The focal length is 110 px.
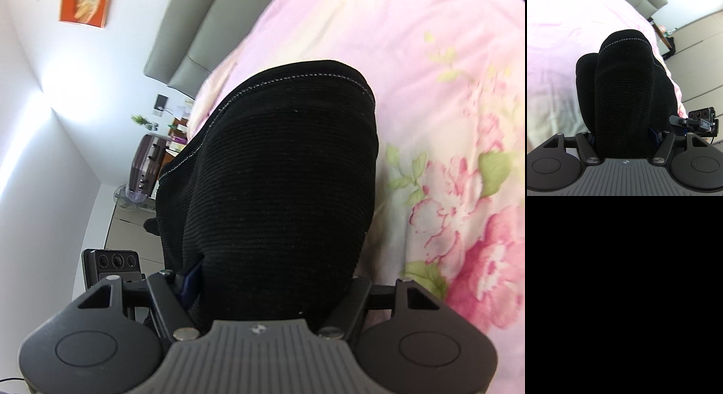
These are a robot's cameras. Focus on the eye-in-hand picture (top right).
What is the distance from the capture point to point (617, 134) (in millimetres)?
95

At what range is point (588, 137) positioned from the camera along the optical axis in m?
0.100

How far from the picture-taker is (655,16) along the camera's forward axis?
4.530ft

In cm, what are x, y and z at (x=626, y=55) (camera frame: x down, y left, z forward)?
(-3.9, -0.1, 9.8)

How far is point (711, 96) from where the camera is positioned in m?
1.394

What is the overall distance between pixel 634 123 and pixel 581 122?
6.74 inches

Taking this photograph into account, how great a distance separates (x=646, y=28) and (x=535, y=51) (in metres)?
0.994

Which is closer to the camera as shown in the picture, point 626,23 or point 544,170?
point 544,170

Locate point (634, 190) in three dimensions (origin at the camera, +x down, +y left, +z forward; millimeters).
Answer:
(41, -4, 38)

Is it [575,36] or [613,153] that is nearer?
[613,153]

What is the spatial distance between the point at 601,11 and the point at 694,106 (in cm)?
179.0

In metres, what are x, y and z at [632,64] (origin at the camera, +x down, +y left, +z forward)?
(-0.030, -0.007, 0.096)

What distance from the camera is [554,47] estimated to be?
0.754ft

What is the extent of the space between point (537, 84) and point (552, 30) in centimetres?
18.3

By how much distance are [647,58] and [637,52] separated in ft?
0.033

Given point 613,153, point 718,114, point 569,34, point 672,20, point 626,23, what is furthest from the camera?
point 672,20

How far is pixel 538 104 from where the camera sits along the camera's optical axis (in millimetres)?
169

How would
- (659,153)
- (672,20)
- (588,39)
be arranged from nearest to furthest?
1. (659,153)
2. (588,39)
3. (672,20)

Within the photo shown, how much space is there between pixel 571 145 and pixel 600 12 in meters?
0.658

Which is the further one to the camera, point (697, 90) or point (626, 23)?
point (697, 90)

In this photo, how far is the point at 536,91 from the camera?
0.172 meters

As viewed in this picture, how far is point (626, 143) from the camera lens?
0.098 metres

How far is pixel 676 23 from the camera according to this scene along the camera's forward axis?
157.0cm
